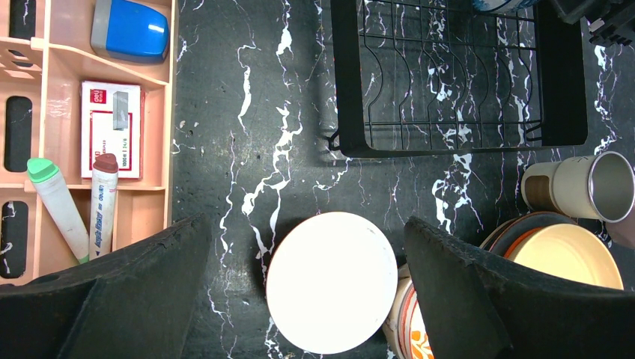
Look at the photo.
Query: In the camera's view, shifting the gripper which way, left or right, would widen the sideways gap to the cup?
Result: left
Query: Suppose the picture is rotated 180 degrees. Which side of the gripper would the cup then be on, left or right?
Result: left
